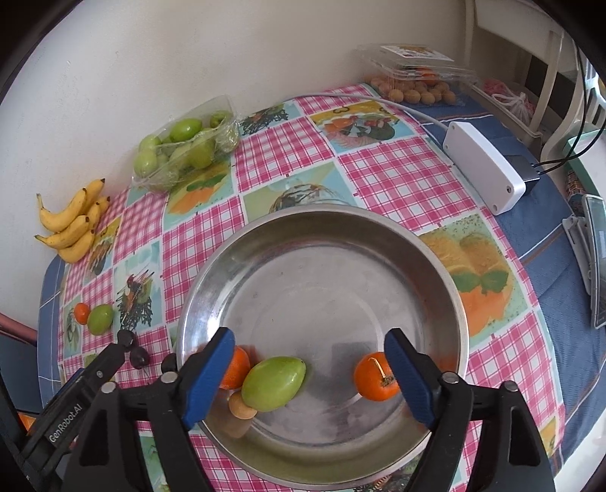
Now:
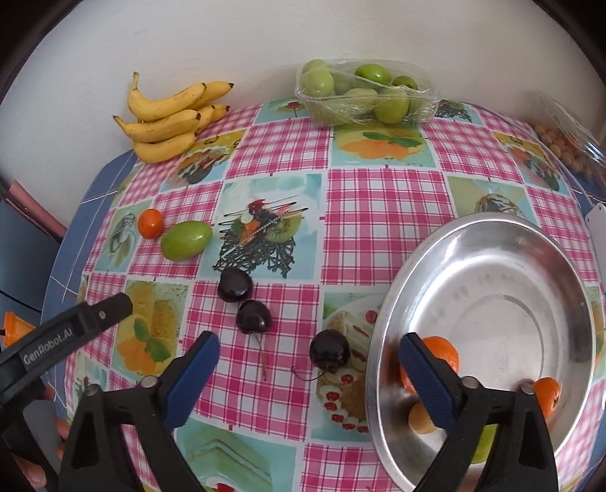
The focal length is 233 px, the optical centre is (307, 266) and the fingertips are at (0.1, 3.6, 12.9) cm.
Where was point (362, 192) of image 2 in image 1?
[181, 244]
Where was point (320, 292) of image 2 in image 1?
[167, 329]
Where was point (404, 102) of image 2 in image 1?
[203, 146]
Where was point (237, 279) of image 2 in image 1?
[125, 336]
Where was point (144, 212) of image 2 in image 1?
[76, 306]
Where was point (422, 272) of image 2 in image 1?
[207, 297]
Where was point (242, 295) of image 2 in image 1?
[130, 345]
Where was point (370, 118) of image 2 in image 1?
[191, 170]
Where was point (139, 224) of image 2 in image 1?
[75, 316]
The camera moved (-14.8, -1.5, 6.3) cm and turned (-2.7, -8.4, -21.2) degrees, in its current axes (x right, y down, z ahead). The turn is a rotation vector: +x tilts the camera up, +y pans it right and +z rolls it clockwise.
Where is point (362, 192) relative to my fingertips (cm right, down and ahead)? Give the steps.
Match in image 1: (181, 244)
Lens distortion: too large to triangulate
Depth by eye ≈ 21.1 cm
Right of the camera ≈ 5.3 cm
Down from the camera ≈ -7.1 cm
Offset = (right, down, depth) − fingertips = (5.3, -7.1, 21.1) − (0.1, 3.6, 12.9) = (5.2, -10.7, 8.2) cm
If I closed now, would that point be between the fingertips? no
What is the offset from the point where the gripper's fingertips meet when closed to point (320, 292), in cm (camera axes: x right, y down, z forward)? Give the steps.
Match in image 1: (167, 329)
Lens distortion: too large to triangulate
Depth by eye ≈ 18.2 cm
Right of the camera = (x − centre x) × depth / focal length = (320 − 307) × 18.2 / 233 = 1.0 cm
Down from the camera = (y − centre y) × depth / focal length = (292 − 266) × 18.2 / 233 = 2.0 cm
Offset = (right, down, depth) − fingertips = (1.0, 2.0, 18.2) − (0.1, 3.6, 12.9) = (0.9, -1.6, 5.3) cm
If I closed now, would that point be between the fingertips? no
